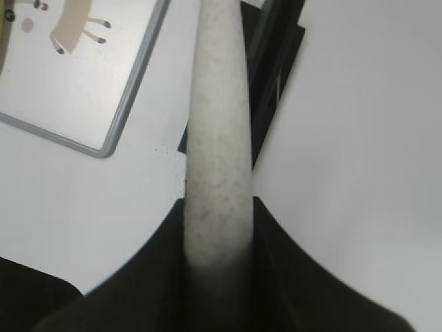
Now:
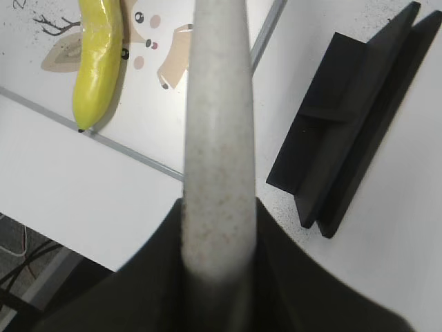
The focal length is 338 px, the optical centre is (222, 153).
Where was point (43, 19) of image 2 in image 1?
out of view
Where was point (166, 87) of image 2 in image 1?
[62, 52]
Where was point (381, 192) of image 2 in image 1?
[282, 152]
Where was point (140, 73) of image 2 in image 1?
[29, 36]
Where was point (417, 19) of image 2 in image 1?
out of view
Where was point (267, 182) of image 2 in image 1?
[179, 149]
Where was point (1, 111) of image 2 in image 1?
out of view
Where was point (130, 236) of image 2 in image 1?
[27, 221]
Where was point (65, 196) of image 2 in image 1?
out of view
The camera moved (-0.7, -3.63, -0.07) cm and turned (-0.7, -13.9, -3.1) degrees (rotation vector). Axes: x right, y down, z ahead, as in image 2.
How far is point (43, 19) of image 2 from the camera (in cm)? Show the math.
Same point in image 1: out of view, so can't triangulate
Depth ≈ 35.5 cm
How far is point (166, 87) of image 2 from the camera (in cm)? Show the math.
Same point in image 1: (62, 52)
Lens distortion: small
With the camera's turn undone = (62, 52) rotated by (0.7, 13.9, 3.1) degrees = (158, 50)
Disparity in y = 50 − 87 = -37 px
Pixels from centre = 50 − 153 = -103 px
Depth = (focal length × move down − pixels from centre × move ahead) / disparity = (338 × (-3.63) − (-103) × (-0.07)) / (-37) = (-1226.94 − 7.21) / (-37) = -1234.15 / (-37) = 33.4 cm
